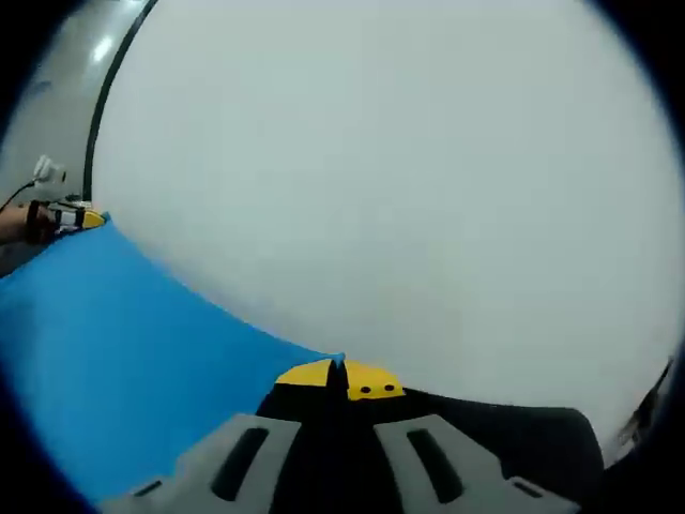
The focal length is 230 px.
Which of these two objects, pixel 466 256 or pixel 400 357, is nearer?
pixel 466 256

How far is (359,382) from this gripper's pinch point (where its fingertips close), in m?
0.04

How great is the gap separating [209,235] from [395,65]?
220mm

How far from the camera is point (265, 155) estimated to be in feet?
0.52

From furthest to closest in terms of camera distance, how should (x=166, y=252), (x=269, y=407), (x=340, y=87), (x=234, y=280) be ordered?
1. (x=166, y=252)
2. (x=234, y=280)
3. (x=340, y=87)
4. (x=269, y=407)

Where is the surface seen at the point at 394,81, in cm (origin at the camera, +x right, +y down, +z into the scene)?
(3.5, -11.4, 11.3)

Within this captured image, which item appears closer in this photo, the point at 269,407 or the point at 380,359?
the point at 269,407

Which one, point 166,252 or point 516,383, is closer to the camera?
point 516,383

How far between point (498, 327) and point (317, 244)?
0.475 ft

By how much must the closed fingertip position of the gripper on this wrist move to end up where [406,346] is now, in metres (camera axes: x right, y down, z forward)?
(0.037, 0.012, 0.028)

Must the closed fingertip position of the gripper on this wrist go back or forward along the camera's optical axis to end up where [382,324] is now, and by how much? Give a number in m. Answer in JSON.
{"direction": "forward", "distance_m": 0.030}

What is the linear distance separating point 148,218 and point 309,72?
0.31 metres

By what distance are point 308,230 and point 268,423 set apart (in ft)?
0.41

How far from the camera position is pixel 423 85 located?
107 mm

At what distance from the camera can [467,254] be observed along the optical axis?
0.13 m

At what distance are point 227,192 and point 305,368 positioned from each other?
0.528ft

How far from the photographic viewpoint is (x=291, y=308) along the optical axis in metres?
0.18

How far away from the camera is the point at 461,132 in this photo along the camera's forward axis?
0.355 ft

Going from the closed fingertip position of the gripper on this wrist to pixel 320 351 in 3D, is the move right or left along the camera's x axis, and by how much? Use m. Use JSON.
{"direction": "left", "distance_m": 0.029}

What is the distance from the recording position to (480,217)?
0.386 ft

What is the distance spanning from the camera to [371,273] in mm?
151

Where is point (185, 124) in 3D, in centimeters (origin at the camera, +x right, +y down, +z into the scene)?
(-18.1, -15.3, 18.3)

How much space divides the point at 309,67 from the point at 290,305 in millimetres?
194

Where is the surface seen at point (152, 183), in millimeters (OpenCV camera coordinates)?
(-274, -105, 230)

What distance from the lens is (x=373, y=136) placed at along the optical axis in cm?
12.8

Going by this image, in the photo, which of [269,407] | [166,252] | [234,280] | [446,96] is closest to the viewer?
[269,407]

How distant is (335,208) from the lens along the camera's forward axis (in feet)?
0.49
